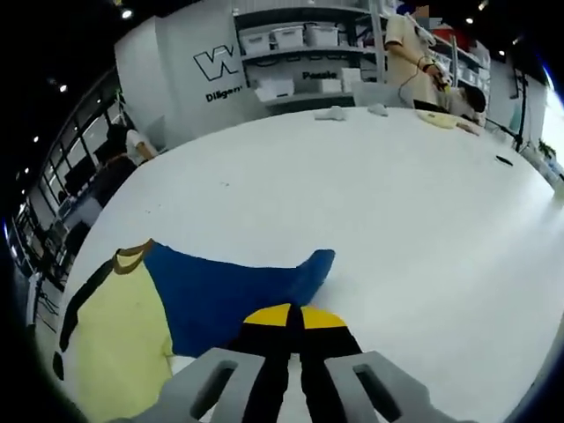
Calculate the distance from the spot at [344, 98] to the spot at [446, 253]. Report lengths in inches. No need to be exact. 100
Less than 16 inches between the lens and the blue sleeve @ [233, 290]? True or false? true
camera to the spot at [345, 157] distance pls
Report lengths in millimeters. 398
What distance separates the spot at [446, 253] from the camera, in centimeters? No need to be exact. 19
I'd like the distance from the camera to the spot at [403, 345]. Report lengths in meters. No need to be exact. 0.13
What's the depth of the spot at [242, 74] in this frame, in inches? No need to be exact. 69
